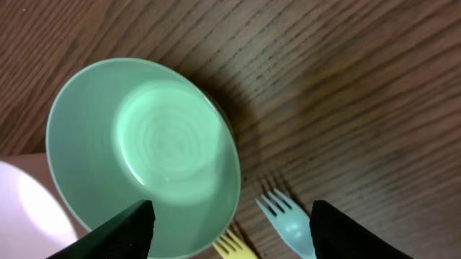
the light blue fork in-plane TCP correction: Right 1.7 inches and down 2.1 inches.
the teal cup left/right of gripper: Left.
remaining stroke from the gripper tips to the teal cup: 3.3 inches.
